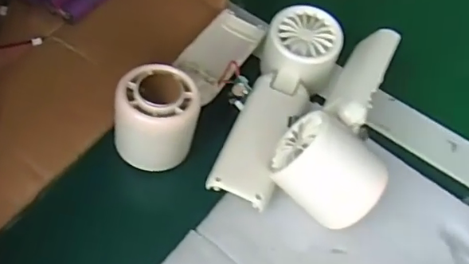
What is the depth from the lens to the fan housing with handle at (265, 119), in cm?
37.9
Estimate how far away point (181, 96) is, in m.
0.37
